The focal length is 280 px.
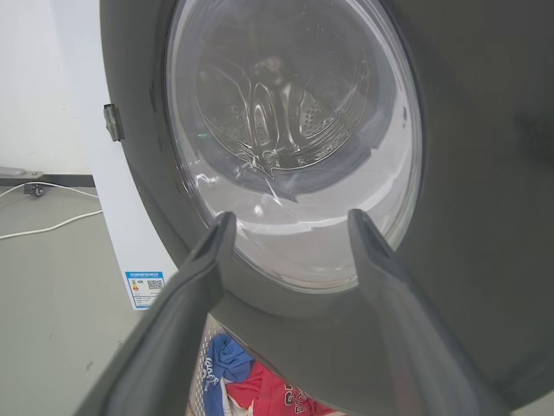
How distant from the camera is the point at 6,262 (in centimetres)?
78.8

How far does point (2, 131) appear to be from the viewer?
0.975 metres

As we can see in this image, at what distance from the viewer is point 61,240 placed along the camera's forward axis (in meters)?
0.869

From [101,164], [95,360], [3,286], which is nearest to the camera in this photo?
[101,164]

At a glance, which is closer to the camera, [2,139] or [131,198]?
[131,198]

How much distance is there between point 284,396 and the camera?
1.384ft

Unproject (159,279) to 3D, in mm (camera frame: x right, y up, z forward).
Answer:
(-233, -142, 591)

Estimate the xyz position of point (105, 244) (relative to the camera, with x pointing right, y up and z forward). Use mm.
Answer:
(-490, -103, 859)

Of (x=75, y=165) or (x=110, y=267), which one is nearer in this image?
(x=110, y=267)

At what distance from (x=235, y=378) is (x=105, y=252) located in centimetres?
55.4

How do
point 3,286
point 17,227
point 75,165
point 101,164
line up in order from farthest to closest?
1. point 75,165
2. point 17,227
3. point 3,286
4. point 101,164

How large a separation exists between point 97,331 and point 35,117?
2.522 ft

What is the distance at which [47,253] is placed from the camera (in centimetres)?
82.4

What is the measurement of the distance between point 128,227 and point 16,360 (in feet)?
1.186

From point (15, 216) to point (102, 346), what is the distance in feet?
2.107

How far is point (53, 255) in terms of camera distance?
81.7 centimetres

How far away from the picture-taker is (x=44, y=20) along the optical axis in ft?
2.621

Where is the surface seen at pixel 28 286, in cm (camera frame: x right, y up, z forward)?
(-59.9, -19.0, 72.4)

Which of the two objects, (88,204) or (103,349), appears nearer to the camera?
(103,349)

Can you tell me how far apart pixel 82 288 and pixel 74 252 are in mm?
153

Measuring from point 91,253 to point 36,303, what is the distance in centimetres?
17.3

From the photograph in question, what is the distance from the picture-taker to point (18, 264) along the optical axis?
0.783 m

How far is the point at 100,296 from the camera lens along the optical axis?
2.328ft
